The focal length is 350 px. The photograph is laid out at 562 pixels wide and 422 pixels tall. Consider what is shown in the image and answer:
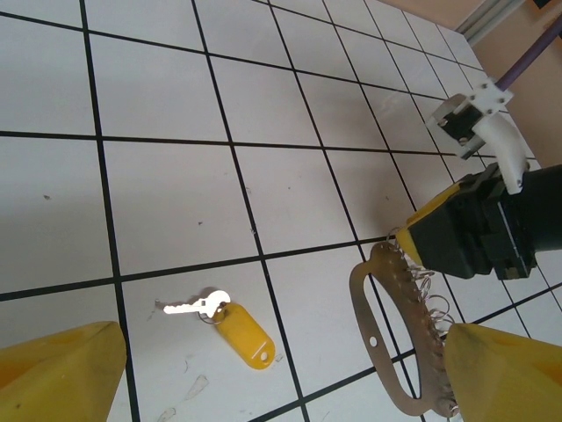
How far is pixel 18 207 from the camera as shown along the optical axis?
7.74 inches

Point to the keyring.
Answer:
(364, 321)

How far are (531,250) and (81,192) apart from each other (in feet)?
0.98

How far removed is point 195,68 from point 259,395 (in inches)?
10.52

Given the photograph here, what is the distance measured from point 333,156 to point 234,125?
0.344ft

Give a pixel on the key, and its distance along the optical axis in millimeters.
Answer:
(195,307), 220 millimeters

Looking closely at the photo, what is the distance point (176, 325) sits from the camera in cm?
21.1

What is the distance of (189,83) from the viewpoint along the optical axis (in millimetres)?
297

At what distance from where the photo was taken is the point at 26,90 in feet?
0.74

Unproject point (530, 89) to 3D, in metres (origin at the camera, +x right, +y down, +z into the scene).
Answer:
(0.487, -0.239, 0.666)

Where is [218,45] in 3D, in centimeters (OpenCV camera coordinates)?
(-5.9, -16.2, 33.5)

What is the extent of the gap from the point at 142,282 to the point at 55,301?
4.6cm

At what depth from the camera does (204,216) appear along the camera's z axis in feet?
0.82

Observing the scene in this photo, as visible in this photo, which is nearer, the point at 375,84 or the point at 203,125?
the point at 203,125

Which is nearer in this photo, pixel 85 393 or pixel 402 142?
pixel 85 393

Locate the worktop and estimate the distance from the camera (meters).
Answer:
(158, 79), 0.283 meters

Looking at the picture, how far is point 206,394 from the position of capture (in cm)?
20.3

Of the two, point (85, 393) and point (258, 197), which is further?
point (258, 197)

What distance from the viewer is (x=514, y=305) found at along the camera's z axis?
390 millimetres

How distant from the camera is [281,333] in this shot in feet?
0.79
